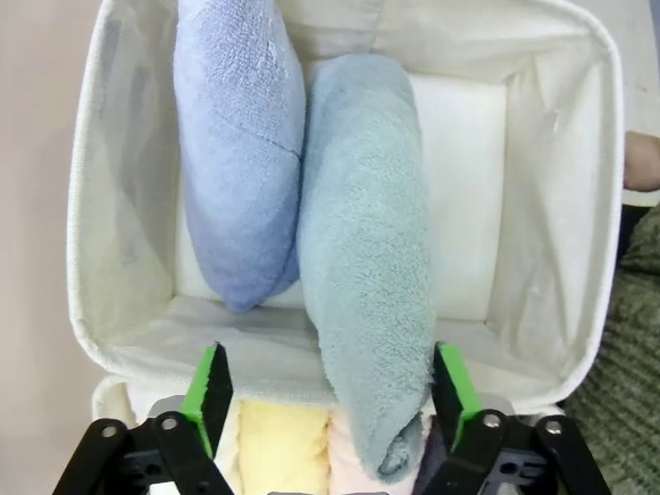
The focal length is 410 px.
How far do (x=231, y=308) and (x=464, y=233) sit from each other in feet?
0.61

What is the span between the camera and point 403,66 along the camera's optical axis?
0.929 feet

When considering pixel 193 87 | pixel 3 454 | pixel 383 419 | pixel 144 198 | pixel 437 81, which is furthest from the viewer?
pixel 3 454

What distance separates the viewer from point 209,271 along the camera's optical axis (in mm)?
277

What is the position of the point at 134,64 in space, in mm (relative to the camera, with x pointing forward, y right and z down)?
(205, -113, -107)

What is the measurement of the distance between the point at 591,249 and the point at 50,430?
507 millimetres

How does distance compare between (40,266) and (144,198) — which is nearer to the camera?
(144,198)

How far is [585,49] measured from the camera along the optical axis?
18.5cm

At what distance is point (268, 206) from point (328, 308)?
0.09 m

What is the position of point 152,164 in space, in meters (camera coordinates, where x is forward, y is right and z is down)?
(0.257, -0.119, -0.056)

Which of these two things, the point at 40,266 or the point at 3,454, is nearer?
the point at 40,266

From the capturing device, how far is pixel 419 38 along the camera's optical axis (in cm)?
23.6

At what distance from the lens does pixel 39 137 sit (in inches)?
12.08

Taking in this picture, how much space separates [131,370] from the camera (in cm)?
18.6

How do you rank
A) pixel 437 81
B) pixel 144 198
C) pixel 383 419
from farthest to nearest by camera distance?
pixel 437 81
pixel 144 198
pixel 383 419

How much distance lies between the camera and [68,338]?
32.8 cm

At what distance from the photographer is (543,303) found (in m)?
0.24

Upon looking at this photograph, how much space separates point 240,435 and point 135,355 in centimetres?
9.9

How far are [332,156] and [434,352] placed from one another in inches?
4.09

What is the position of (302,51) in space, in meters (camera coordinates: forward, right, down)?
(0.273, -0.019, -0.140)

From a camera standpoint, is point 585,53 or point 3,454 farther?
point 3,454

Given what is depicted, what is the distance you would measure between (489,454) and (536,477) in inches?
0.79

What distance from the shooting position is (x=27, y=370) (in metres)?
0.33
